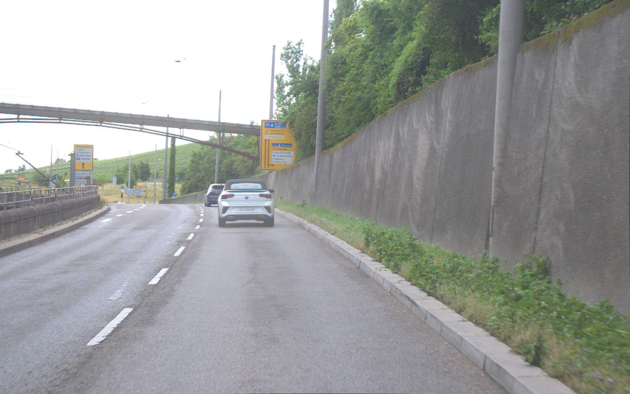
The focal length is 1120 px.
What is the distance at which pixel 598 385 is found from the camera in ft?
23.4

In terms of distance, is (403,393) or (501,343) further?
(501,343)

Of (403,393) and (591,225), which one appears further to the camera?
(591,225)

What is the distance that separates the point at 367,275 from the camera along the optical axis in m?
18.3

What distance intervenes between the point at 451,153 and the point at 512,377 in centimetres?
1316

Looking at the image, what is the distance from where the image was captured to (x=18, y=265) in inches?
776

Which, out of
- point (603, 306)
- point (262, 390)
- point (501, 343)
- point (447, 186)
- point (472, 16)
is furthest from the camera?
point (472, 16)

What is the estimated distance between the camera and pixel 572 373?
25.3ft

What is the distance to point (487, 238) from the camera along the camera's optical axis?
1681cm

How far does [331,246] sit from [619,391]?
19.3 meters

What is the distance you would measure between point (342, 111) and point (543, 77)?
41.2m

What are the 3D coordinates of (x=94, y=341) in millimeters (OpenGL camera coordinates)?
(-2083, -1403, -10708)

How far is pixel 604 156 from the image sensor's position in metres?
11.4

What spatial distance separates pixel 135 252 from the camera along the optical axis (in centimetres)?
2371

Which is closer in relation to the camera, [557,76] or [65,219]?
[557,76]

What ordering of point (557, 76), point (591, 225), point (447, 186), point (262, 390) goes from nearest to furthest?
point (262, 390), point (591, 225), point (557, 76), point (447, 186)

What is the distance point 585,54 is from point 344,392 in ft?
20.0

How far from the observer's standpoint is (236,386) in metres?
8.41

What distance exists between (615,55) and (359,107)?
34073 millimetres

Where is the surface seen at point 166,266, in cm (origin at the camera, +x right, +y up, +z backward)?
(-258, -129, -1982)

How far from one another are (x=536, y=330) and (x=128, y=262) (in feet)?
40.0

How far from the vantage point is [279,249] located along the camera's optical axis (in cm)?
2479

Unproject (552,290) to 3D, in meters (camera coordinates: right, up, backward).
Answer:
(2.19, -0.89, -10.26)
